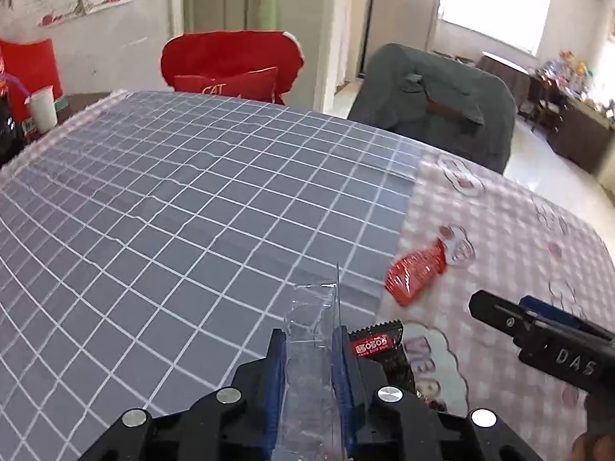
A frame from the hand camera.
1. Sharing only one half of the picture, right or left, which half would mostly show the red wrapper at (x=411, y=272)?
right
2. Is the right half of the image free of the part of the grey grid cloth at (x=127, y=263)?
yes
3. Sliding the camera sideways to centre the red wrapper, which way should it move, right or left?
right
